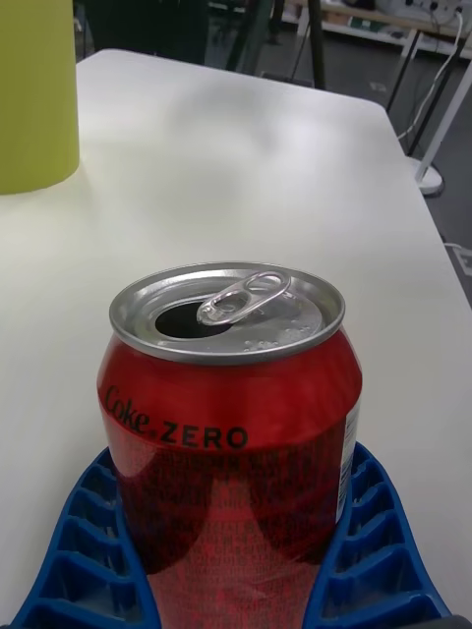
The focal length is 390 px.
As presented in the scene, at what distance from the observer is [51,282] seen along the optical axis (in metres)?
0.315

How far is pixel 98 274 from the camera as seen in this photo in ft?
1.081

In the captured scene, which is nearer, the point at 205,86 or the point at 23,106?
the point at 23,106

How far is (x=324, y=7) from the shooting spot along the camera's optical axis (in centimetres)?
211.8

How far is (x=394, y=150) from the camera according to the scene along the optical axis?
64.0 centimetres

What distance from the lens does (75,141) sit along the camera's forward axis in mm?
431

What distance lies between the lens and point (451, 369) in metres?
0.313

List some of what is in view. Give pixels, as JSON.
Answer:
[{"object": "can", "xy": [230, 423]}]

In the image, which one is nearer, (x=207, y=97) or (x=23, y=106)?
(x=23, y=106)

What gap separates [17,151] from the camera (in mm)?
368

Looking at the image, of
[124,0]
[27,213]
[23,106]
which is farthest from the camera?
[124,0]

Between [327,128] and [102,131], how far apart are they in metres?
0.380

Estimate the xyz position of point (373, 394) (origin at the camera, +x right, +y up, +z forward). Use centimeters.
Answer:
(10.2, -5.7, 28.3)

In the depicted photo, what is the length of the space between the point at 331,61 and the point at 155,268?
5041mm

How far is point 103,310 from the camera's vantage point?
11.90 inches

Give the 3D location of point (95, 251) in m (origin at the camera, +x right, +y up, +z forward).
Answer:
(-0.126, 0.060, 0.351)

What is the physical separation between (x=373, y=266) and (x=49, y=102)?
0.356m

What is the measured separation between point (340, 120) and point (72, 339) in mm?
654
